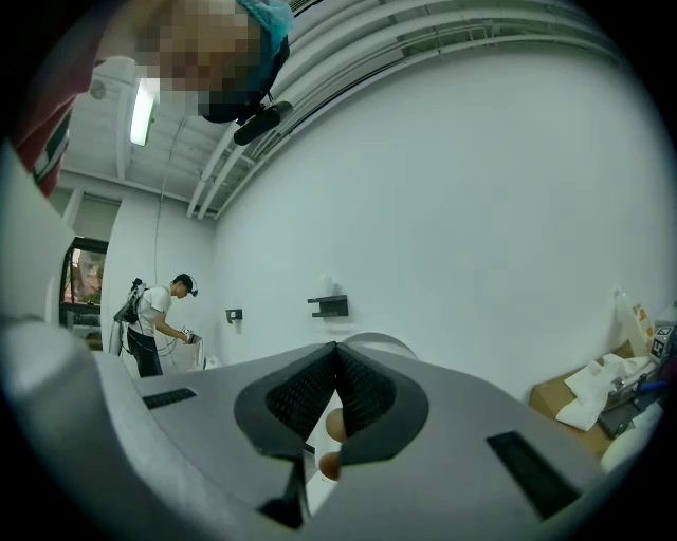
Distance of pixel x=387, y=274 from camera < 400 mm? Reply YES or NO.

NO

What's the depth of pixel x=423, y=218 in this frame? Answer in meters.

0.552 m or so.

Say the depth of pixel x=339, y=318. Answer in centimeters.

It's roughly 70.0 cm from the lens.

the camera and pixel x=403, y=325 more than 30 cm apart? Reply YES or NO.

YES

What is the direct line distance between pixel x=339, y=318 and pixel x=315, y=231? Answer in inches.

It comes to 18.3 in.

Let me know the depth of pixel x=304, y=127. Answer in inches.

About 40.7 in from the camera.

